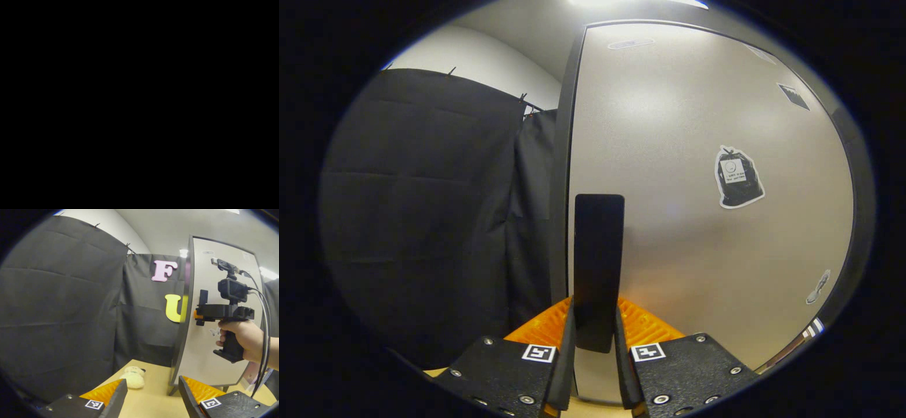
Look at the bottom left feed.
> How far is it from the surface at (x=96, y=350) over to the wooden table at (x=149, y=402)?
0.684 m
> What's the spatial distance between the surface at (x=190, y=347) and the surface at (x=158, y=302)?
0.756 m
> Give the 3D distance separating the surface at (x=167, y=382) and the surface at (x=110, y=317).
0.806 m
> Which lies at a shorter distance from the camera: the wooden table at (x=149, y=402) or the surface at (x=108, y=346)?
the wooden table at (x=149, y=402)
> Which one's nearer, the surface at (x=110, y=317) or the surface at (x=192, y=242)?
the surface at (x=192, y=242)
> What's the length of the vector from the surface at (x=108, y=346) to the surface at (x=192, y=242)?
1.139 m
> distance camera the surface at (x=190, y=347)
0.392 m
